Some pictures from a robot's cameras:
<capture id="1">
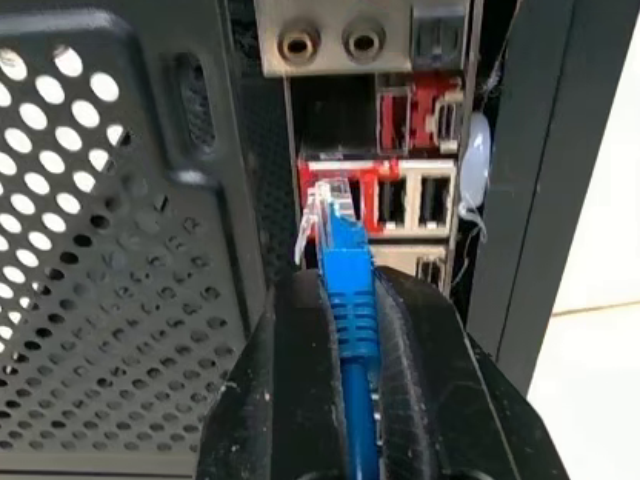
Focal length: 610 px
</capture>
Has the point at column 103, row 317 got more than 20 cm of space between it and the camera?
No.
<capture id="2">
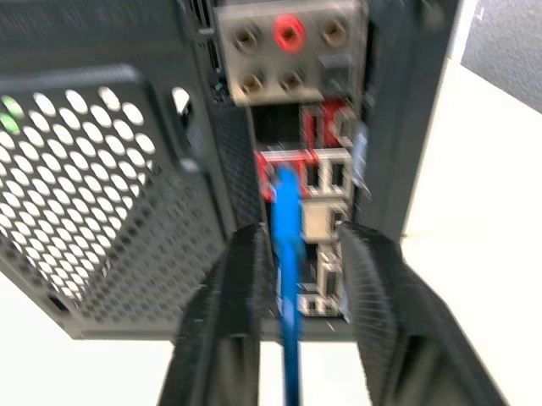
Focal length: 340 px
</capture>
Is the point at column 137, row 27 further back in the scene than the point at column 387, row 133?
No.
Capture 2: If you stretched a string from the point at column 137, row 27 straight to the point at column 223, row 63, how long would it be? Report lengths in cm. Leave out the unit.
2.6
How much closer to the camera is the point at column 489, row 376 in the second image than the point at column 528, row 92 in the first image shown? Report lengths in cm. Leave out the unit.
6.2
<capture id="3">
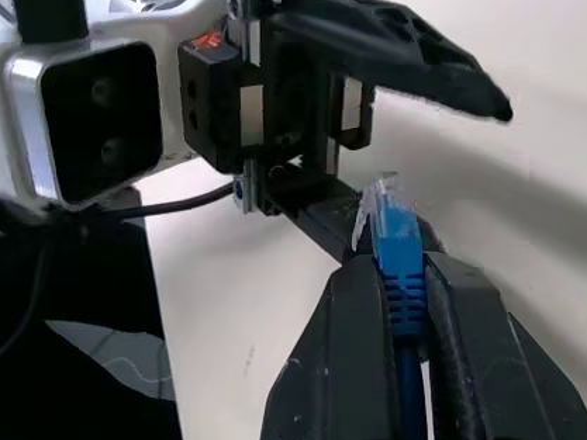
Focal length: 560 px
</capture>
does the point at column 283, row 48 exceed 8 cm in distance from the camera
Yes.
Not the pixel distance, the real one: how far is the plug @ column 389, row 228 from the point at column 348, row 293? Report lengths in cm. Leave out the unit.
2.0
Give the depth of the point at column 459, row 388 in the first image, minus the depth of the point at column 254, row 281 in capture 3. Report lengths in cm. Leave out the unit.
-22.0
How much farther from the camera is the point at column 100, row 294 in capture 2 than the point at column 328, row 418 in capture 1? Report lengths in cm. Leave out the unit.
11.5
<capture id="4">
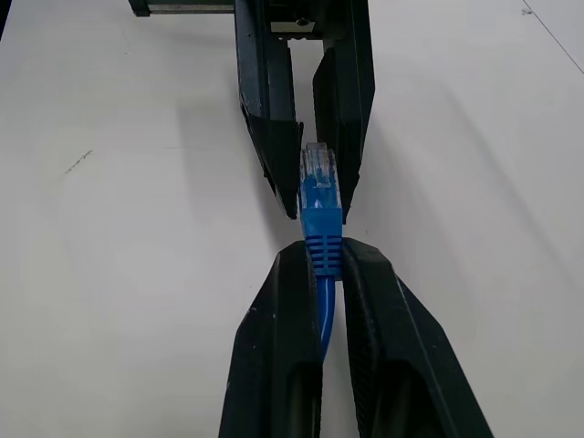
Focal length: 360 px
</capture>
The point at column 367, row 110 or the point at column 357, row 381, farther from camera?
point at column 367, row 110
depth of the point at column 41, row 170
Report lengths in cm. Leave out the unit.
16.2
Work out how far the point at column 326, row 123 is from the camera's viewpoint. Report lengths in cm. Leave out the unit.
12.6
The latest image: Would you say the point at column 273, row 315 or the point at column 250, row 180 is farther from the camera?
point at column 250, row 180
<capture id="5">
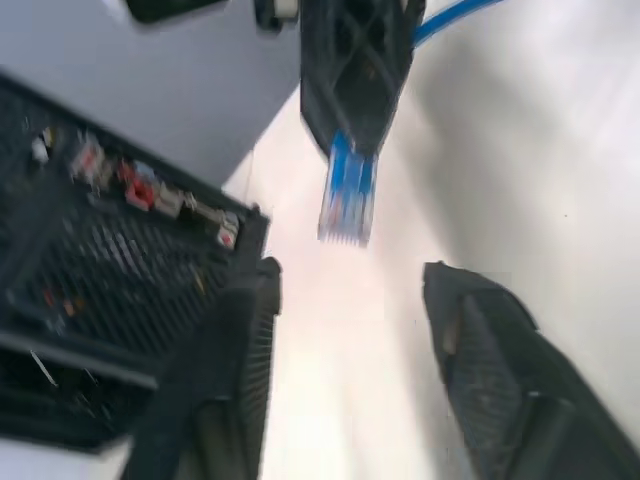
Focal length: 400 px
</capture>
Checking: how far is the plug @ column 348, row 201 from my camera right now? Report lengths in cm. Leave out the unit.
8.4
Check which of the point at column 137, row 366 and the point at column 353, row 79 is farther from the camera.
point at column 137, row 366
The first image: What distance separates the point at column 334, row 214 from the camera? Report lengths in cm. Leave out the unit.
11.5
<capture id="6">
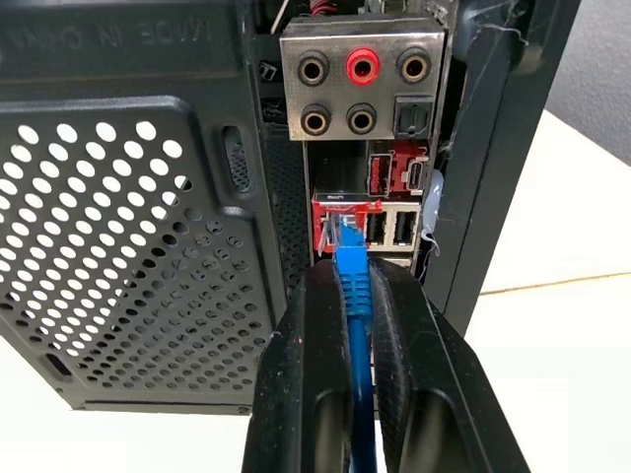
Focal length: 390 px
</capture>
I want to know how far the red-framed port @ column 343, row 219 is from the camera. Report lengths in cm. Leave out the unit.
12.2
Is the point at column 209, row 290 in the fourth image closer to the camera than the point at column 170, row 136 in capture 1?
No.
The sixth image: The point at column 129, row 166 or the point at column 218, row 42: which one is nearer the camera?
point at column 218, row 42
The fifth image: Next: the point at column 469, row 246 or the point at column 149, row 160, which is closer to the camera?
point at column 469, row 246
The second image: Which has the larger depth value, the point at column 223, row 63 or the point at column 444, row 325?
point at column 223, row 63
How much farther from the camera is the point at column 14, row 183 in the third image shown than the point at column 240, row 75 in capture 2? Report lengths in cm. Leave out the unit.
5.2
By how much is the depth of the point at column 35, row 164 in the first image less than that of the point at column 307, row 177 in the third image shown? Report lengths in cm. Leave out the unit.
6.4
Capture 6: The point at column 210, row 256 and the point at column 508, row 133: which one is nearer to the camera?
point at column 508, row 133
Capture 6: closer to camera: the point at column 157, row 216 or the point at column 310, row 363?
point at column 310, row 363
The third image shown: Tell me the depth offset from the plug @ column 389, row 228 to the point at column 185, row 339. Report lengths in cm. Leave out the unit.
20.6
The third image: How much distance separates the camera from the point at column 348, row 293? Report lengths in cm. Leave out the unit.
7.6
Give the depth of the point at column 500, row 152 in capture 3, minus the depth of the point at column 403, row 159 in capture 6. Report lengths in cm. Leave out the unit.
12.7
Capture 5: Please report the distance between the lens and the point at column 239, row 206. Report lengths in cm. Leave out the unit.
39.1
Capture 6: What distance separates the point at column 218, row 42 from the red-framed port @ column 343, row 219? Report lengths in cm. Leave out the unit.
6.1
